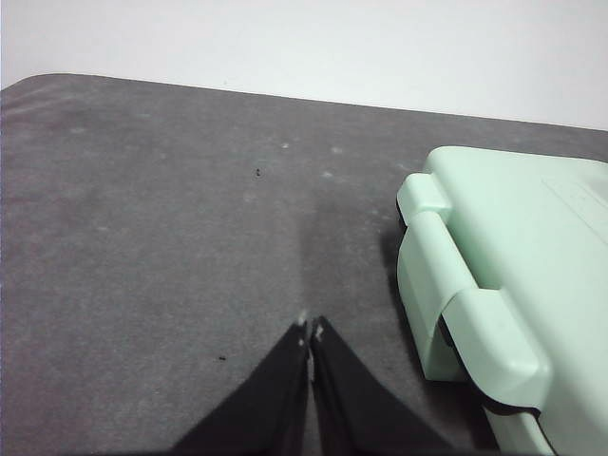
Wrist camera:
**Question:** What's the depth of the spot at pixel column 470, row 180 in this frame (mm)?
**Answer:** about 288 millimetres

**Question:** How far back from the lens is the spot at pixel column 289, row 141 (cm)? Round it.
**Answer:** about 54 centimetres

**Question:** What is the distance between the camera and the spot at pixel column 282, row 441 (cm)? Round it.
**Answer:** about 8 centimetres

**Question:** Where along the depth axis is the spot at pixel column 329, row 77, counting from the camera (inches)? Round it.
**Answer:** about 27 inches

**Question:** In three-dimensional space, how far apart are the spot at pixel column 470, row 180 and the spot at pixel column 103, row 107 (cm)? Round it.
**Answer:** about 47 centimetres

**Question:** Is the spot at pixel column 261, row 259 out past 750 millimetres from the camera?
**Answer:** nope

